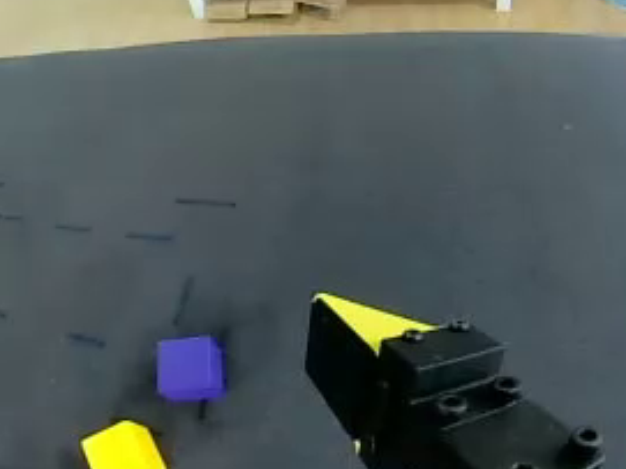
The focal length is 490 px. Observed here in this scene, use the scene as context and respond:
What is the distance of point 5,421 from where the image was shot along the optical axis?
0.26 meters

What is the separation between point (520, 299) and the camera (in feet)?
0.90

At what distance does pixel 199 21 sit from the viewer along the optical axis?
5.452ft

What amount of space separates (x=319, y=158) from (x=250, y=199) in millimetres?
57

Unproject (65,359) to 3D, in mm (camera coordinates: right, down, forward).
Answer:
(-154, 89, 287)

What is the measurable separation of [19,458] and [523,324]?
0.31 meters

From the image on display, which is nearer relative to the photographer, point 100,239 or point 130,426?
point 130,426

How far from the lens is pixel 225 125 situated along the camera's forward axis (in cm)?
37.5

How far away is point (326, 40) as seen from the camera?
406 millimetres

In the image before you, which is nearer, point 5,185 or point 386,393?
point 386,393

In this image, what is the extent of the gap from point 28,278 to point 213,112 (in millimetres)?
199

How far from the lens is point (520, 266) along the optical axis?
11.17 inches

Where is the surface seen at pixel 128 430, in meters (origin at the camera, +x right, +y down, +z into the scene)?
(-0.088, 0.108, 0.232)

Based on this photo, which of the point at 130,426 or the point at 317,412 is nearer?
the point at 130,426

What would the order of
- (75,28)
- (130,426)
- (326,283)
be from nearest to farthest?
(130,426)
(326,283)
(75,28)

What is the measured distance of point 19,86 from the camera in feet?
1.48

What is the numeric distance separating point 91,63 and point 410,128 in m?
0.34

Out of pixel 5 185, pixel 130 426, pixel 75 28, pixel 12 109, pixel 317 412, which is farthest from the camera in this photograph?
pixel 75 28

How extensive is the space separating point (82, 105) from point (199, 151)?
0.507 ft

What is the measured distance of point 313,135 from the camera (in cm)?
35.7

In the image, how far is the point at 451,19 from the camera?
1448 mm

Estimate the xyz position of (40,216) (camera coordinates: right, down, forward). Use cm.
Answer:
(-21.7, -0.9, 35.1)

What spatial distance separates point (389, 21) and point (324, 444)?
1475mm
